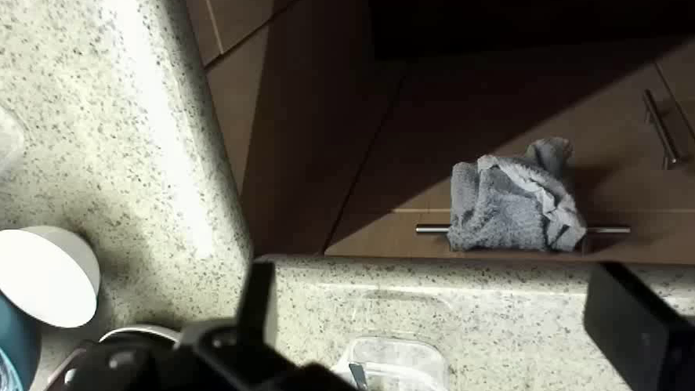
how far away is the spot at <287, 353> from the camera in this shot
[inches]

24.9

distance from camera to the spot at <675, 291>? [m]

0.474

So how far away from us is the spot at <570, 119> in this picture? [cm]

84.8

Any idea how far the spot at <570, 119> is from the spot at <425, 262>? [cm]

42.8

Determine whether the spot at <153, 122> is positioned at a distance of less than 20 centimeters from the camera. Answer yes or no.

No.

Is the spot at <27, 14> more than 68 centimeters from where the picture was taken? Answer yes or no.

No.

